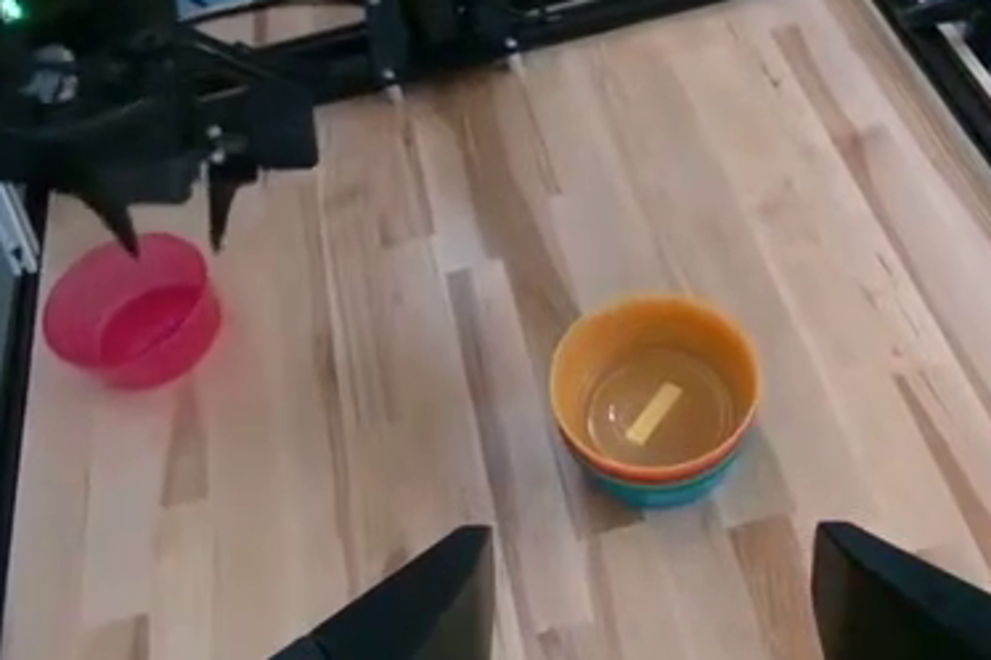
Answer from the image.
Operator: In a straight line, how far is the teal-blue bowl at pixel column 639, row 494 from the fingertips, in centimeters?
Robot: 40.7
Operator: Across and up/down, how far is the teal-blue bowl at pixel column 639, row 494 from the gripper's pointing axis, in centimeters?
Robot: right by 2.2; down by 17.1
